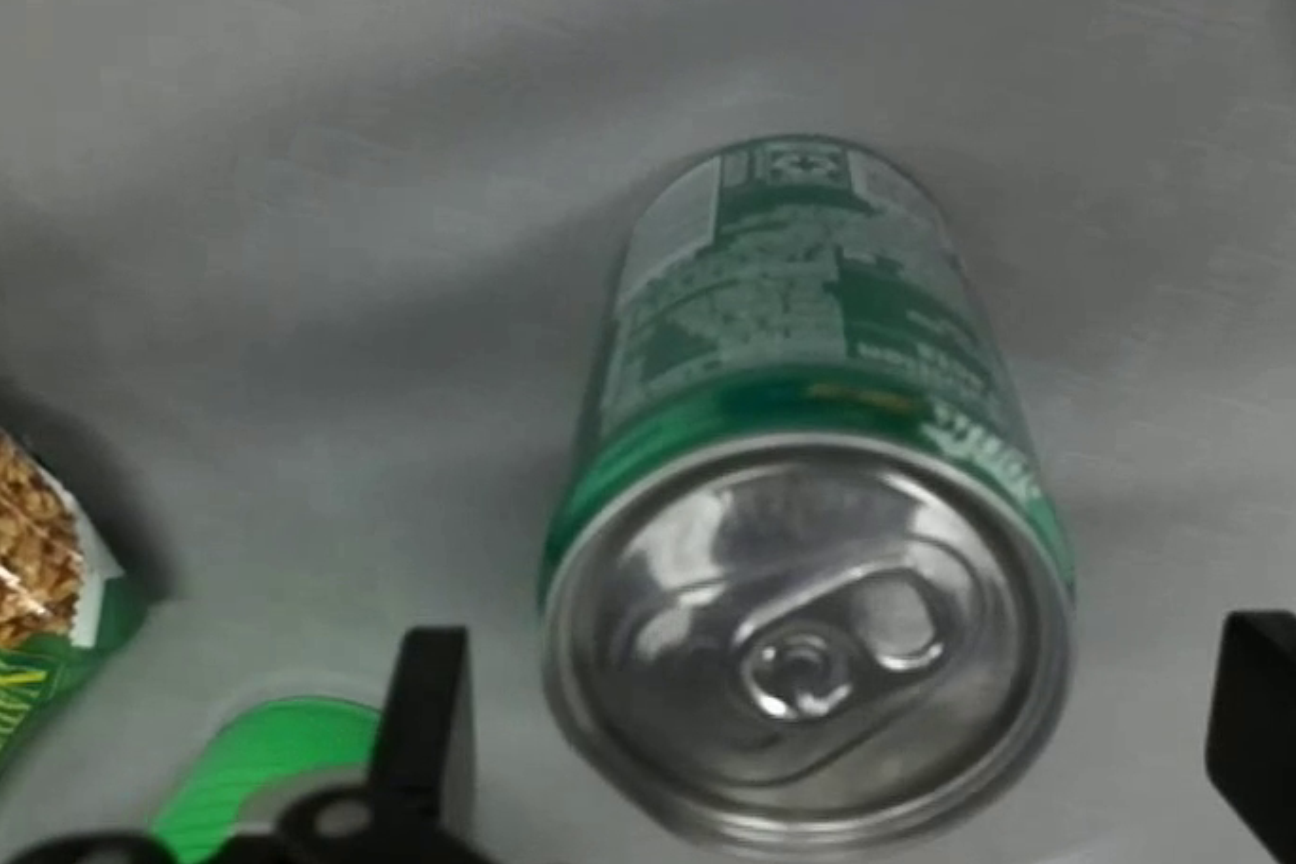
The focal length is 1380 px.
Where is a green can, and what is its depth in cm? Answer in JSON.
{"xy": [810, 566], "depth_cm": 13.4}
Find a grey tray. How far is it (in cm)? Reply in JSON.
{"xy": [256, 106], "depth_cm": 22.7}
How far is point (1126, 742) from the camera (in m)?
0.27
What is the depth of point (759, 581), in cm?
13.5
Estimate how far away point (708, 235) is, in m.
0.18
